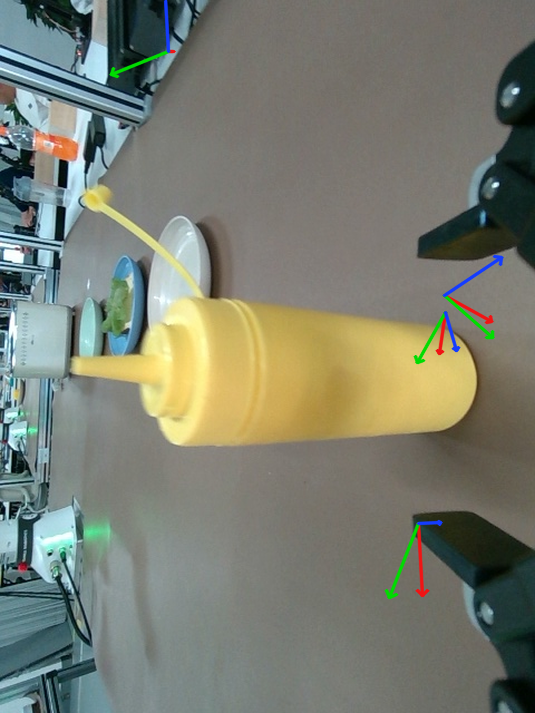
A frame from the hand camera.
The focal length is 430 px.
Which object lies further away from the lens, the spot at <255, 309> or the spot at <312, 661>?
the spot at <312, 661>
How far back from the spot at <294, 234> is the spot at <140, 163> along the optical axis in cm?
45.0 cm
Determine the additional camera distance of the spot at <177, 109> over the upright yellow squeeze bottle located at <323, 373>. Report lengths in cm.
50.3 cm
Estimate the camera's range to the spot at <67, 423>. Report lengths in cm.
146.3 cm
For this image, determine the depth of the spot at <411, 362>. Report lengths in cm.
20.9 cm
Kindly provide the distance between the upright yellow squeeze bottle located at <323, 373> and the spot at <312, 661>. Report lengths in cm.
29.7 cm
